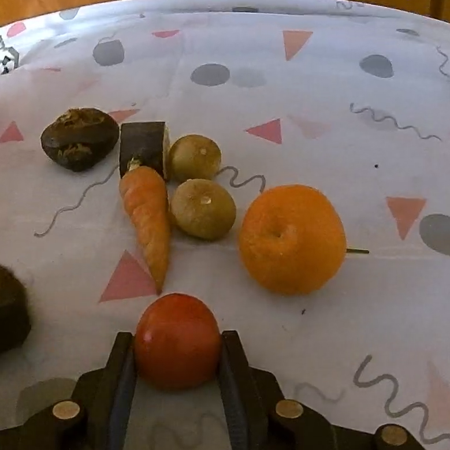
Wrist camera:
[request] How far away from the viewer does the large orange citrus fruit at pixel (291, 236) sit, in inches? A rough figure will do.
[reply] 5 in
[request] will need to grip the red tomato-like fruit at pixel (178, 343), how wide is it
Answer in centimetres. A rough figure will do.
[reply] 3 cm
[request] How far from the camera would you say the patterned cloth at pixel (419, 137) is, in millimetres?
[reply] 182 mm
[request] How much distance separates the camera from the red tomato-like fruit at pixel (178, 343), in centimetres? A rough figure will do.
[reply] 10 cm
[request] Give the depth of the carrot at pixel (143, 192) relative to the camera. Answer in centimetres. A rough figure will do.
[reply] 15 cm
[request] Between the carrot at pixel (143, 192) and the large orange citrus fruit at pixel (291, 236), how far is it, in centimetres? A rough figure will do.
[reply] 7 cm
